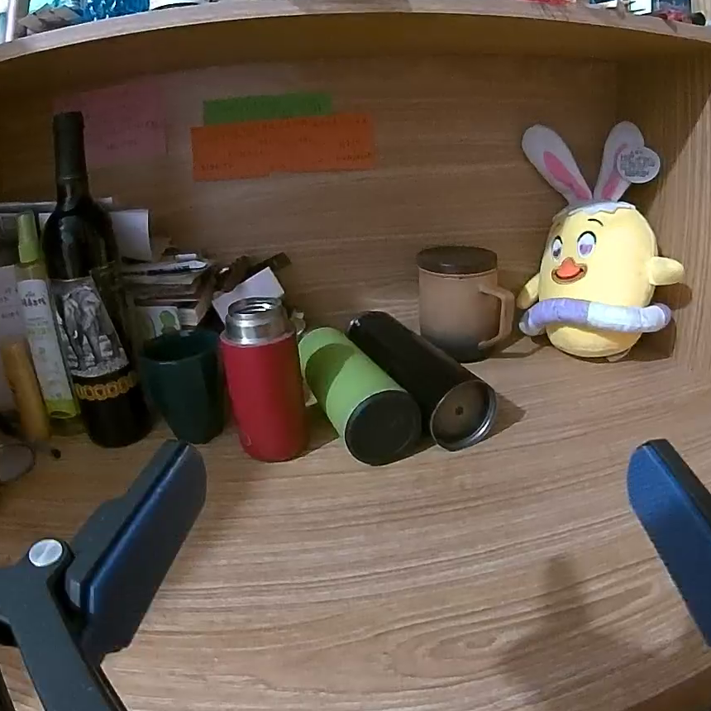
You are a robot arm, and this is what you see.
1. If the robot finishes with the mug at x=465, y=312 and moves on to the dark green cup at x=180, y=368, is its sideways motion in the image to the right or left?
Left.
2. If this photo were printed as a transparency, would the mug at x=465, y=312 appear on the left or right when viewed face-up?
Right.
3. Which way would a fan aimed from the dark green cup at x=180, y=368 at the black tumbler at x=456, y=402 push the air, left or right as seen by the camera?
Right.
